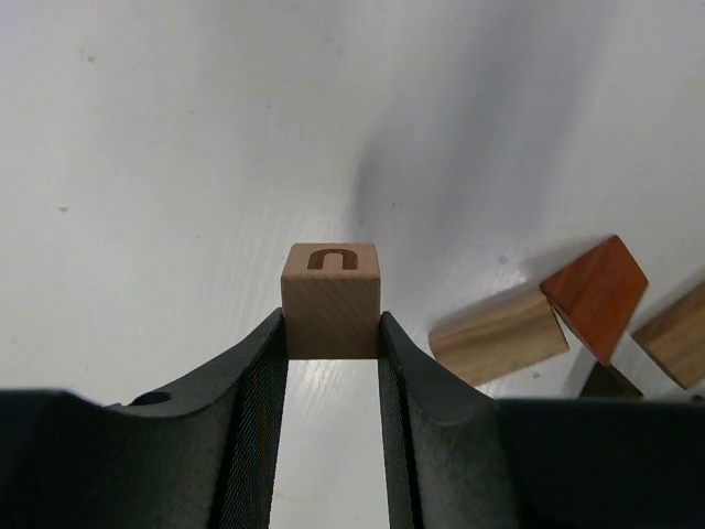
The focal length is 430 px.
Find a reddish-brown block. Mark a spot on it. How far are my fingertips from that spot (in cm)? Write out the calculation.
Where the fingertips would meet: at (333, 318), depth ~ 14.9 cm
Reddish-brown block: at (596, 292), depth ~ 17.9 cm
Ahead = object depth - fingertip depth = 17.9 - 14.9 = 3.0 cm
Right of the fingertips ~ 10.8 cm
Down from the fingertips ~ -0.7 cm
Total distance = sqrt(ahead**2 + right**2 + down**2) = sqrt(3.0**2 + 10.8**2 + (-0.7)**2) = 11.2 cm
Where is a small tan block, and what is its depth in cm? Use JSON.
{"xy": [332, 281], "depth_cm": 12.5}
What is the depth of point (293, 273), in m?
0.127
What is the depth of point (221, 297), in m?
0.233
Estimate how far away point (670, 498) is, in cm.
2.9
